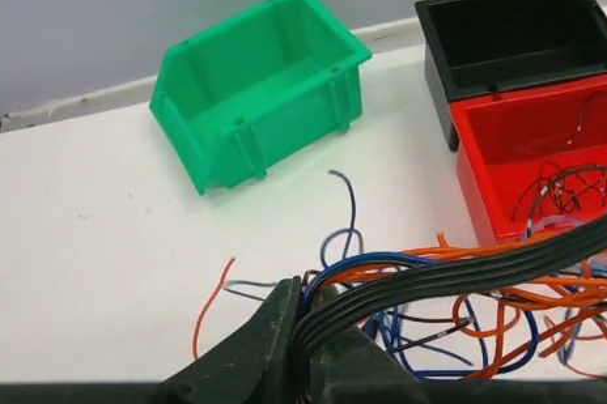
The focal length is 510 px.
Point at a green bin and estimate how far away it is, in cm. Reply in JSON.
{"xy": [264, 83], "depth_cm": 52.0}
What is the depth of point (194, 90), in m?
0.487
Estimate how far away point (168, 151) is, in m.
0.501
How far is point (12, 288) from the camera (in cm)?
44.7
